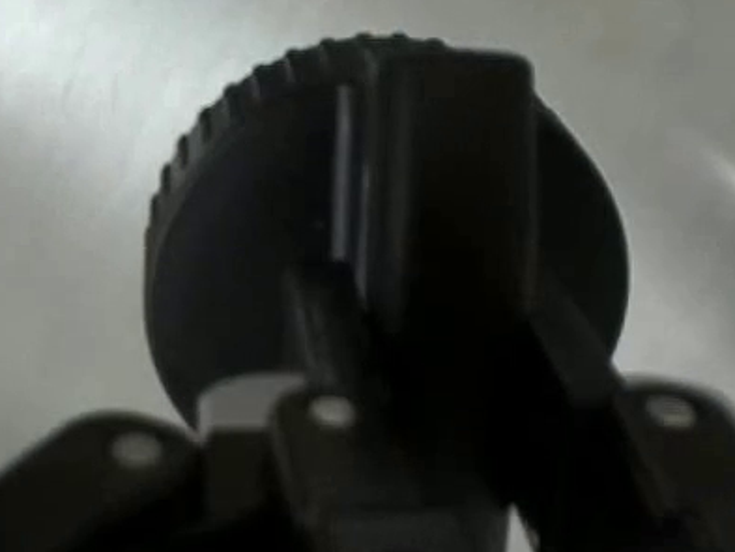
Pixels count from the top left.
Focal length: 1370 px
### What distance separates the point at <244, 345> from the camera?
About 17.9 centimetres from the camera.

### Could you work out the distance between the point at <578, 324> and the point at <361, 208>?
It's about 2.6 centimetres.

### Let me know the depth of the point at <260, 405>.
It's about 14.0 centimetres away.

